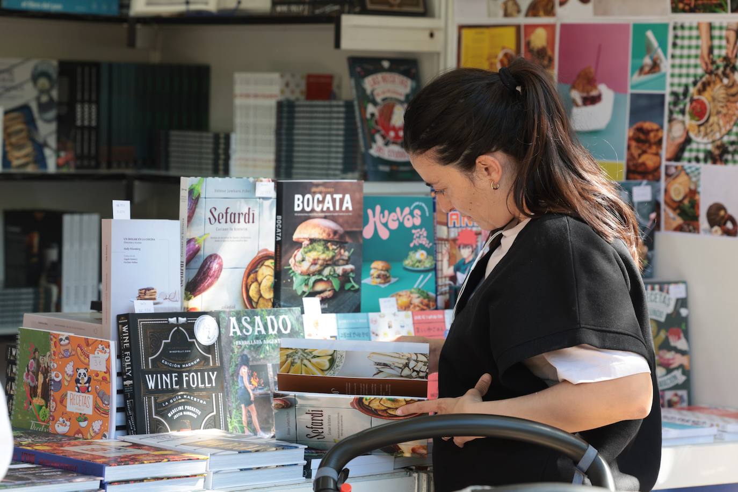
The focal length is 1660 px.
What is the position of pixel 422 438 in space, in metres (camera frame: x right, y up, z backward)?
(0.07, -0.27, -2.31)

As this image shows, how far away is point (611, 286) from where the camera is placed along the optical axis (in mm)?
2514

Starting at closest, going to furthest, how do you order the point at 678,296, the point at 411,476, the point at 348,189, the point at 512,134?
1. the point at 512,134
2. the point at 411,476
3. the point at 348,189
4. the point at 678,296

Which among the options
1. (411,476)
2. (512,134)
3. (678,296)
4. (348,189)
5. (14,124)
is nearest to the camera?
(512,134)

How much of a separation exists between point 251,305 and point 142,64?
4.05 m

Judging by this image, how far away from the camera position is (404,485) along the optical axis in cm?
338

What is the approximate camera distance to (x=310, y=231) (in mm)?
3975

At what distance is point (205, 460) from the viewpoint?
3.04 m

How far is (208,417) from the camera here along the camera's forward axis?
3484 millimetres

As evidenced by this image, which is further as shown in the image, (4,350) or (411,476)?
(4,350)

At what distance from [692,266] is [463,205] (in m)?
2.47

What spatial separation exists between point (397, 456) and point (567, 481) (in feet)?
2.90

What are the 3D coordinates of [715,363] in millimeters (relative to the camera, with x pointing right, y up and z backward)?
(1063, -360, -5095)

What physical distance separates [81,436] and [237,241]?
2.28ft

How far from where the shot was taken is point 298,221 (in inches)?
155

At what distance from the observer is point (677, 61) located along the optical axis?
516 centimetres

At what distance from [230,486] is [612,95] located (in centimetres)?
270

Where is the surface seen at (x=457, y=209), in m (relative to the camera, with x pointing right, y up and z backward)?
(0.16, 0.07, -2.94)

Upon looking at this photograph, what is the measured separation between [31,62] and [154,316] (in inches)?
165

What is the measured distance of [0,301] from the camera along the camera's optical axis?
706cm

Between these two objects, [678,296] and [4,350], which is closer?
[678,296]

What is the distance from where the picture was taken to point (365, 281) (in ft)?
13.7
